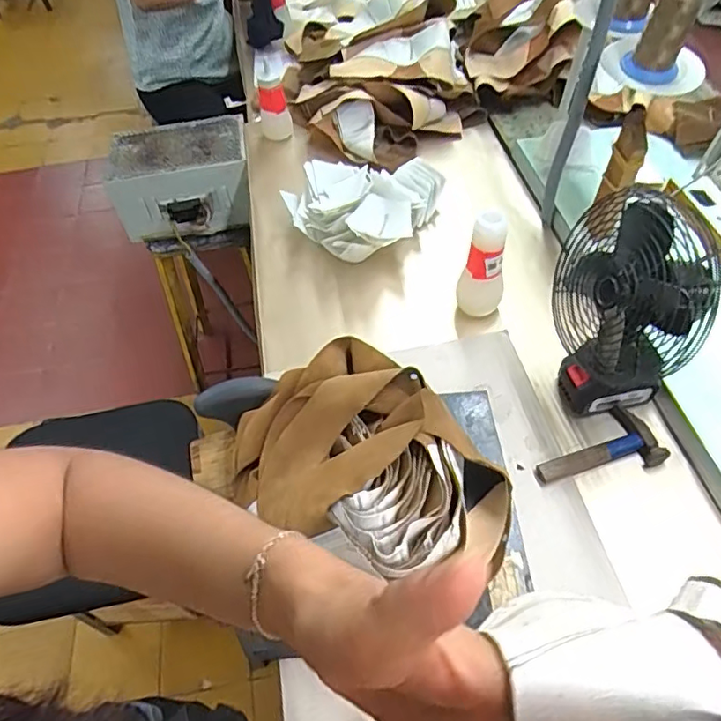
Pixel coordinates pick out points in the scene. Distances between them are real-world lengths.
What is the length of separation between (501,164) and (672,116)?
0.32m

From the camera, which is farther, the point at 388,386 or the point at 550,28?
the point at 550,28

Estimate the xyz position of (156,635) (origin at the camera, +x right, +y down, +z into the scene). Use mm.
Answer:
(-439, 591, 1215)

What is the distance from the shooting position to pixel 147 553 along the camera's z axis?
27.4 cm

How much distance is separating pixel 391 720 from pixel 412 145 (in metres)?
1.09

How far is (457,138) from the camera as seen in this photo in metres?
1.18

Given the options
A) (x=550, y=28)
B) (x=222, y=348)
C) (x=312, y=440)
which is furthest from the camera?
(x=222, y=348)

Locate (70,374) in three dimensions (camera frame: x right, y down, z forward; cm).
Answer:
(-93.1, 4.4, 181.1)

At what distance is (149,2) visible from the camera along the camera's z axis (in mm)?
1438

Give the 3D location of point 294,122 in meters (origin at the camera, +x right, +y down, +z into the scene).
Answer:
(-0.140, -0.506, 1.204)

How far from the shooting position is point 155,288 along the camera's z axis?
1692 millimetres

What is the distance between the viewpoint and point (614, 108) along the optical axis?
111.5 cm

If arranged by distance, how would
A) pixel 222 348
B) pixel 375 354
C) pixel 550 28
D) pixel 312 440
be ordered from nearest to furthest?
pixel 312 440 < pixel 375 354 < pixel 550 28 < pixel 222 348

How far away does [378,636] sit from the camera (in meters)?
0.17

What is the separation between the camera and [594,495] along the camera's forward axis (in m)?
0.71

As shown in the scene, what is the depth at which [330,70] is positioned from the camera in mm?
1173

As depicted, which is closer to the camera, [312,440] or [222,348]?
[312,440]

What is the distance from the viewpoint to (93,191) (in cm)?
222.0

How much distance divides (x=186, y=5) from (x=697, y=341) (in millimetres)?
1445

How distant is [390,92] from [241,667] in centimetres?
126.4

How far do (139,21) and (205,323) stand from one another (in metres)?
0.81

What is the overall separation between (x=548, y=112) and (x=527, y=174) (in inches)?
8.56

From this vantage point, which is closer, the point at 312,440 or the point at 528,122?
the point at 312,440
